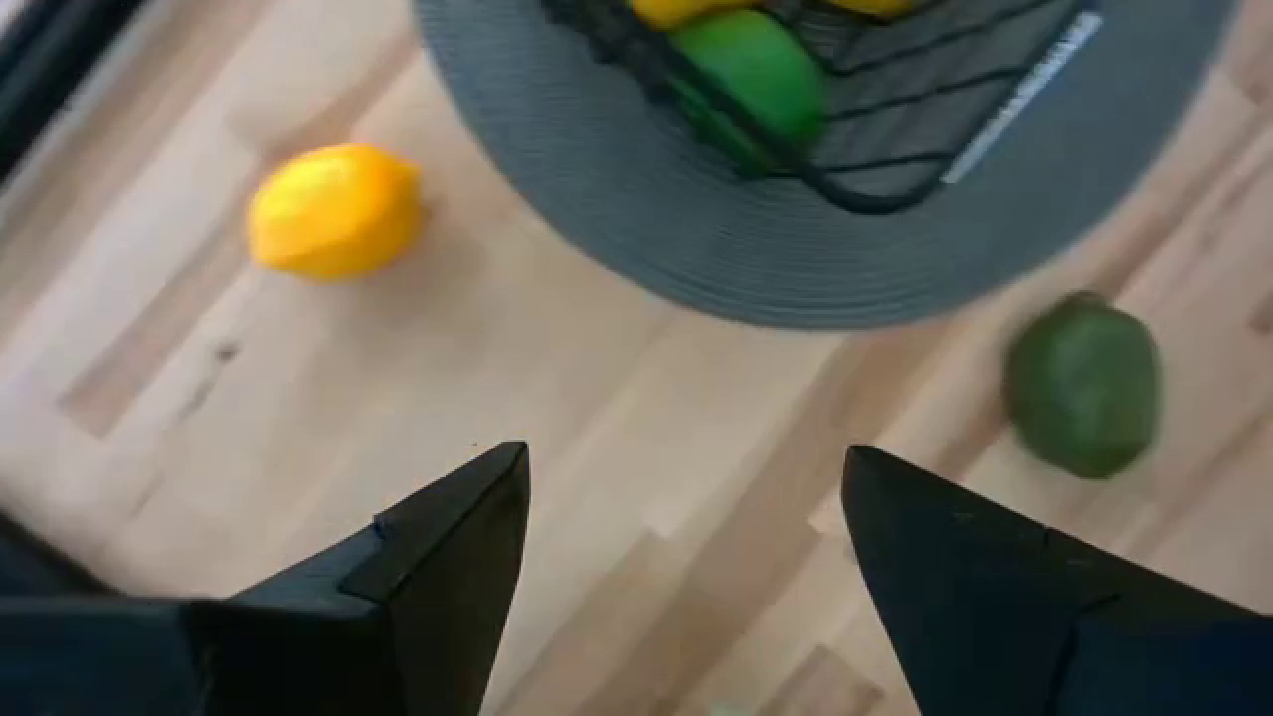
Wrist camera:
- Of the avocado or the loose lemon, which would a left-moving sweep hit last?
a: the avocado
b: the loose lemon
- b
- If a flashlight at the avocado were aimed straight at the loose lemon, which way across the photo would its beam point, left or right?
a: right
b: left
- b
